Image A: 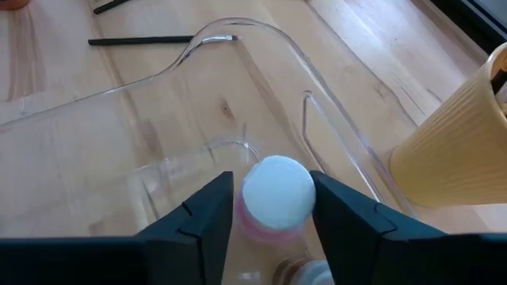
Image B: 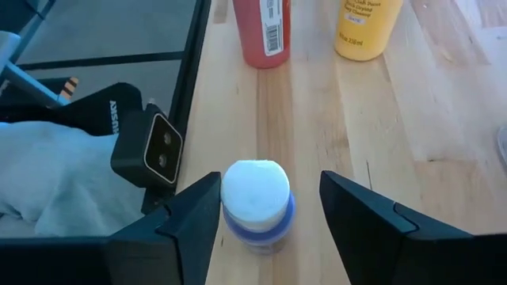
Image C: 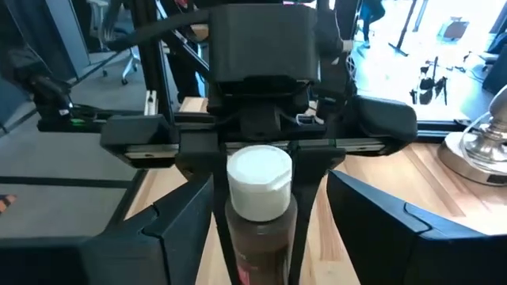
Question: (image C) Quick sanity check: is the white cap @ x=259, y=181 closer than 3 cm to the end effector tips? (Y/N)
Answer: Y.

